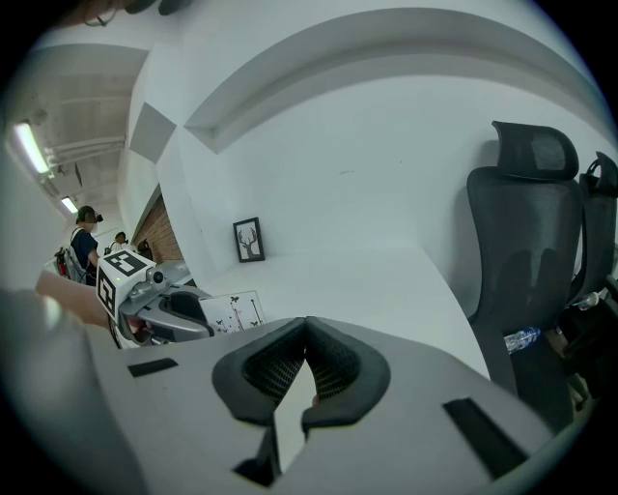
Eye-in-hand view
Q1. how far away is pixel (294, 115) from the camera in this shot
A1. 0.400 meters

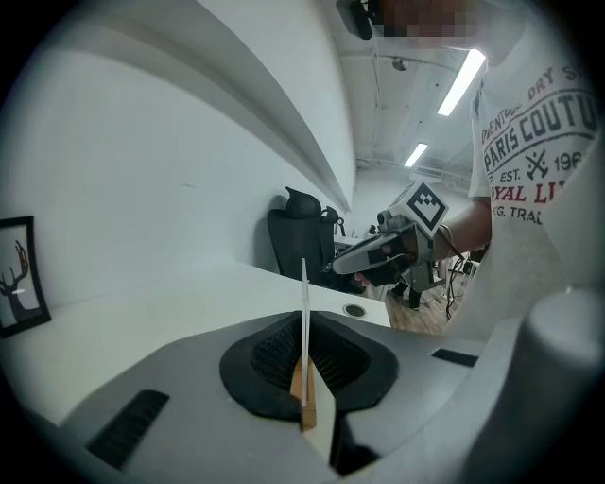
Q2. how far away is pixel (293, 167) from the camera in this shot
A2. 0.877 meters

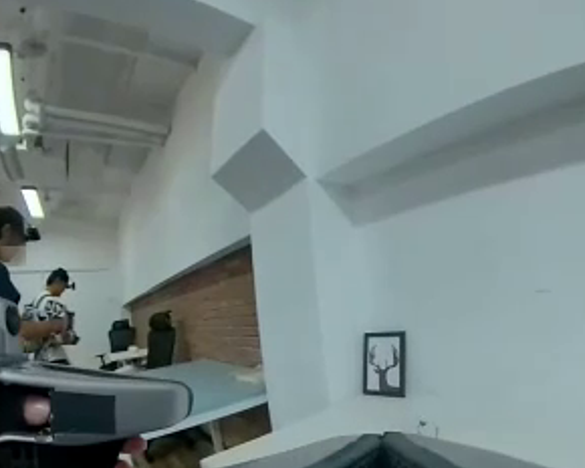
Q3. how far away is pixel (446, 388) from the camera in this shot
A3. 0.674 meters

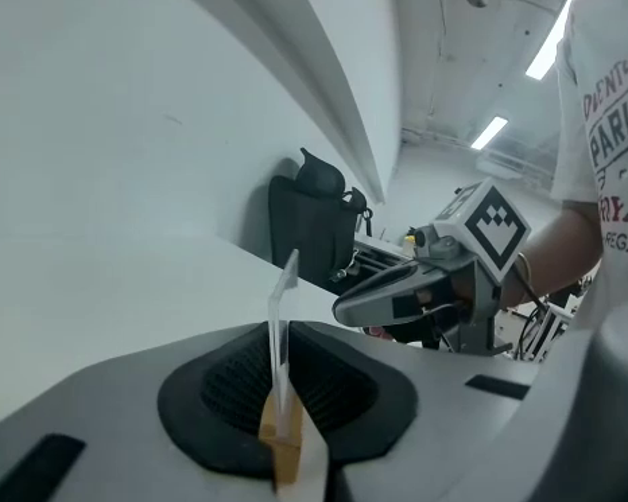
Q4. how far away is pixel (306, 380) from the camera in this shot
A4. 0.094 meters

